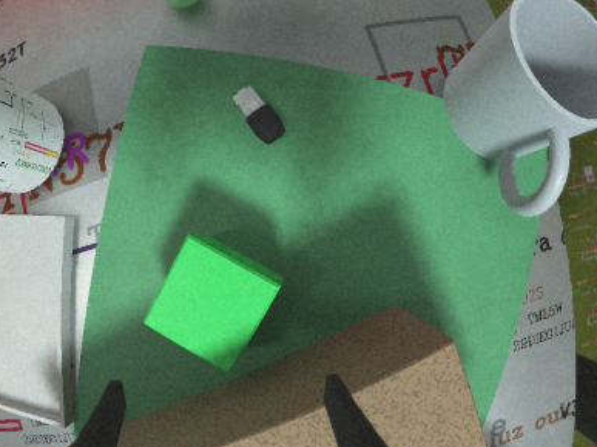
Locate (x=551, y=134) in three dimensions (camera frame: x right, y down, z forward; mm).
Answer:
(112, -41, 151)

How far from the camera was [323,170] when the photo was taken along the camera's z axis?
21.9cm

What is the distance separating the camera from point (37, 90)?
21.9cm

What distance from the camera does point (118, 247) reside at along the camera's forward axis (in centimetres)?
21.5

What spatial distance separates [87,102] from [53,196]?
0.209 feet

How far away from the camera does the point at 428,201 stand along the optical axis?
0.719ft

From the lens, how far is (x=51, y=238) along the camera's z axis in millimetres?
211

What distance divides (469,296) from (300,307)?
100 mm

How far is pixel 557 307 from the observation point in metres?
0.218

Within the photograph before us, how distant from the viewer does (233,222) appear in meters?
0.216

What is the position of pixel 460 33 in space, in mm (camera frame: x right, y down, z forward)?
(107, -123, 226)

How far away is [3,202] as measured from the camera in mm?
215
